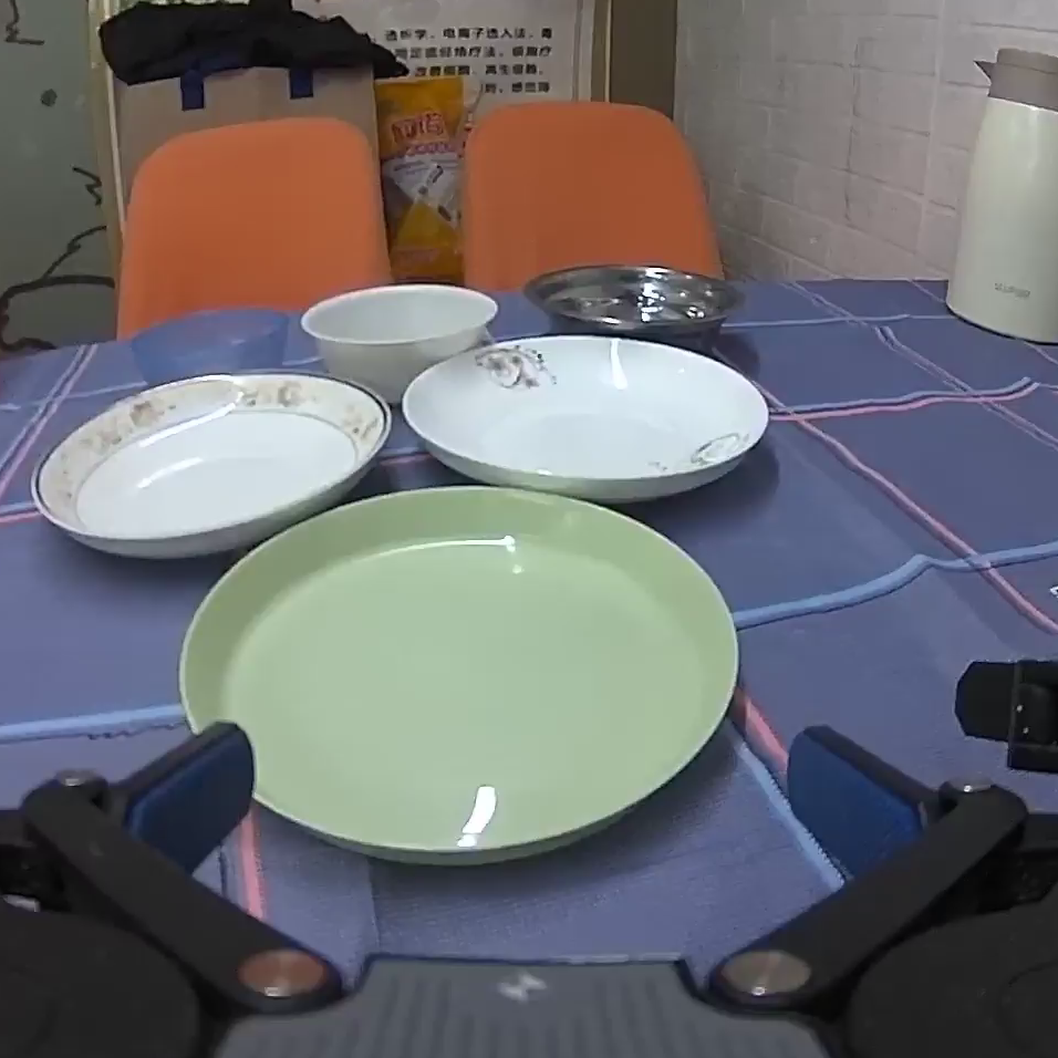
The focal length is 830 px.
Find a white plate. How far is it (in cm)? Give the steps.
Position in the image: (599, 417)
Edges: (410, 386), (755, 443)
Size in pixels = √((755 - 410)² + (443 - 386)²) = 350 px
Real size ≈ 17.2 cm
Depth = focal length × real size / size in pixels = 830 × 17.2 / 350 = 40.8 cm
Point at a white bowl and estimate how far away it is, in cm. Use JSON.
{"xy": [377, 318], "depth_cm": 50.2}
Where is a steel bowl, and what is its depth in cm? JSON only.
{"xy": [623, 293], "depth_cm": 54.9}
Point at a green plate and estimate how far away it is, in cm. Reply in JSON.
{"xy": [469, 673], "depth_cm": 26.9}
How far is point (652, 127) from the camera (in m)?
1.063
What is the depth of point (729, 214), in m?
1.304
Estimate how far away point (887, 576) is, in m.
0.311
